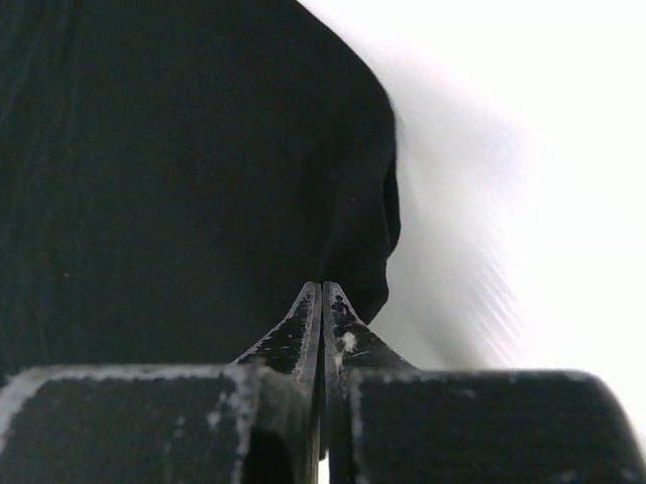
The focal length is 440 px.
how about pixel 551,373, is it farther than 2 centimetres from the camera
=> yes
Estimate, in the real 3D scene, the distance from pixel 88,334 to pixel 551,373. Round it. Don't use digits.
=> thirty-six centimetres
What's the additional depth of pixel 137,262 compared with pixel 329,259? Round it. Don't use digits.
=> seven centimetres
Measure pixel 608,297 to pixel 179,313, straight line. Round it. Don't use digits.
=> twenty-four centimetres
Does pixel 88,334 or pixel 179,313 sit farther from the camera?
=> pixel 88,334
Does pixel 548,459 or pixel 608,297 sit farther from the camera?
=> pixel 608,297
